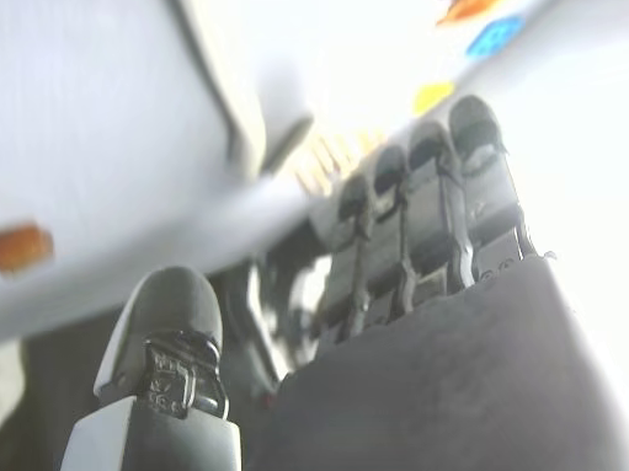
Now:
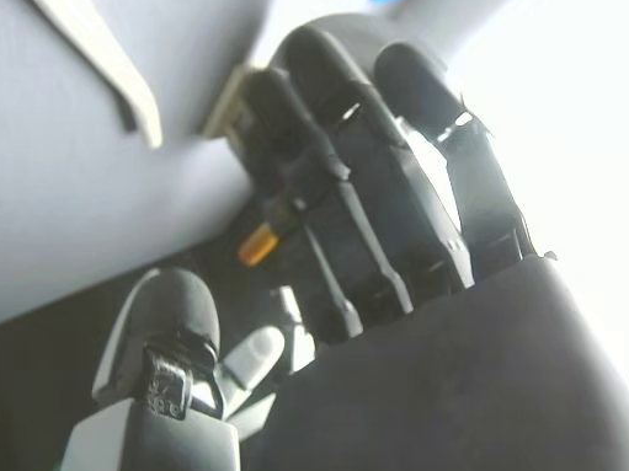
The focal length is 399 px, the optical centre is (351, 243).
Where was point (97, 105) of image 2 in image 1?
[213, 141]
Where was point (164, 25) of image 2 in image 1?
[294, 76]
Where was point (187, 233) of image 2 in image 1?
[237, 252]
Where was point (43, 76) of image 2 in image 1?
[181, 116]
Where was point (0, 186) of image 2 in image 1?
[107, 207]
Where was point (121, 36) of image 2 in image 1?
[256, 85]
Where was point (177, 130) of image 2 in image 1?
[267, 164]
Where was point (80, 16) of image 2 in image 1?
[240, 71]
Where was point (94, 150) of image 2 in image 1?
[194, 179]
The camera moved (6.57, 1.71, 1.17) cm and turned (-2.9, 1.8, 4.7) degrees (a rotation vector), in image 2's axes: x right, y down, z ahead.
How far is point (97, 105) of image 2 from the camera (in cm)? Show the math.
Same point in image 1: (213, 141)
Lens distortion: small
Without the rotation = (213, 141) rotated by (2.9, -1.8, -4.7) degrees = (188, 130)
Shift in x = 188 − 97 = 91 px
Pixels from centre = 188 − 351 = -163 px
Depth = (focal length × move right − pixels from centre × move ahead) / shift = (399 × 6.57 − (-163) × 1.17) / 91 = (2621.43 − (-190.71)) / 91 = 2812.14 / 91 = 30.9 cm
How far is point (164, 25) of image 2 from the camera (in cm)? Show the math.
Same point in image 1: (294, 76)
Lens distortion: small
Without the rotation = (294, 76) rotated by (2.9, -1.8, -4.7) degrees = (265, 57)
Shift in x = 265 − 164 = 101 px
Pixels from centre = 265 − 351 = -86 px
Depth = (focal length × move right − pixels from centre × move ahead) / shift = (399 × 6.57 − (-86) × 1.17) / 101 = (2621.43 − (-100.62)) / 101 = 2722.05 / 101 = 27.0 cm
